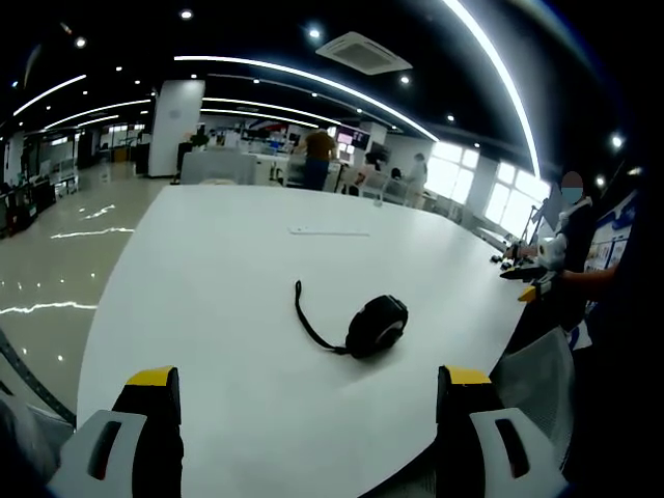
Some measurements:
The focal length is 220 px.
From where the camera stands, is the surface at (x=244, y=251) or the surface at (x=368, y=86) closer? The surface at (x=244, y=251).
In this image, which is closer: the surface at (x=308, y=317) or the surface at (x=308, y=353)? The surface at (x=308, y=353).
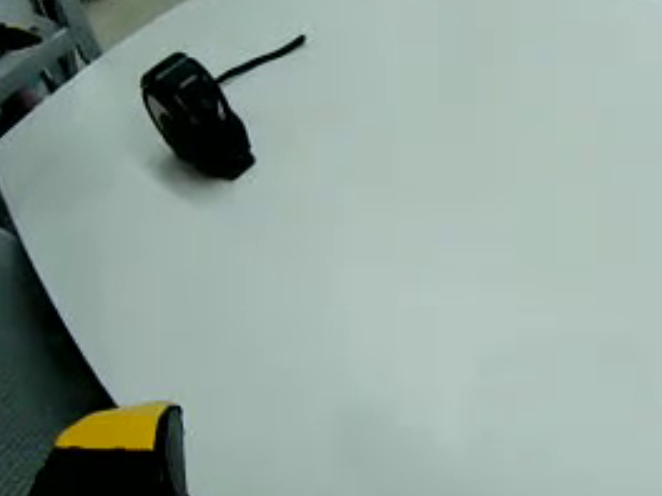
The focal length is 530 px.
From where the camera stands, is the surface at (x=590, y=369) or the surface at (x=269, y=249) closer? The surface at (x=590, y=369).
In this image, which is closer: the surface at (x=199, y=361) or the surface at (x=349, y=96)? The surface at (x=199, y=361).
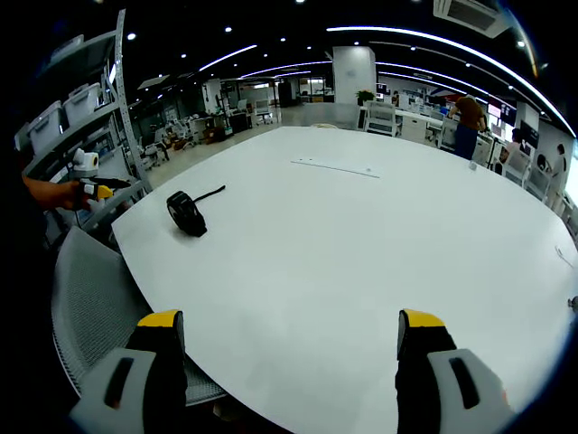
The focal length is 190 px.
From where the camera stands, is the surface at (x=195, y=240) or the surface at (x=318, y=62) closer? The surface at (x=195, y=240).
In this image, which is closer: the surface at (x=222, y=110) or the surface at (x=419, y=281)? The surface at (x=419, y=281).
